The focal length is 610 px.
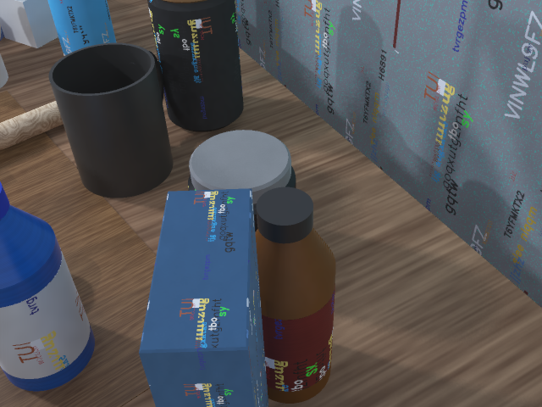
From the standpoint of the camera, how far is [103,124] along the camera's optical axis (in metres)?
0.499

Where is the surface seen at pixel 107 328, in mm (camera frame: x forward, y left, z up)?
(445, 120, -91)

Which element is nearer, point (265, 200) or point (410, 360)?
point (265, 200)

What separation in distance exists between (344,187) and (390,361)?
0.605 ft

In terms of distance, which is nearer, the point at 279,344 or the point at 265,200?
the point at 265,200

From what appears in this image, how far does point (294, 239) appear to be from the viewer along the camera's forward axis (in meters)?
0.314

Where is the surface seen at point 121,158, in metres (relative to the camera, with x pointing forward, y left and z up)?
(0.525, 0.129, 0.038)

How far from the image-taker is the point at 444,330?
43.4 centimetres

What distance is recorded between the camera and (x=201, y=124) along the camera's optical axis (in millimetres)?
613

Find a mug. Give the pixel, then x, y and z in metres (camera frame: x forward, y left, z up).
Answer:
[115,120], at (0.499, 0.128, 0.068)

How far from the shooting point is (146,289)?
1.545 ft

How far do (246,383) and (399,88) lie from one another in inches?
19.82

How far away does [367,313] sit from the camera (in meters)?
0.447

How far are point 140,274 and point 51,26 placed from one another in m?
0.452

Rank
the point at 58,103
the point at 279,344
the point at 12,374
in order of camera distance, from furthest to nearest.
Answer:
the point at 58,103, the point at 12,374, the point at 279,344

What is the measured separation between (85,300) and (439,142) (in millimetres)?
388

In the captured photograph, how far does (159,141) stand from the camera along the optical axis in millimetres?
543

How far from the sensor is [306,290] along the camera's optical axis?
32.7cm
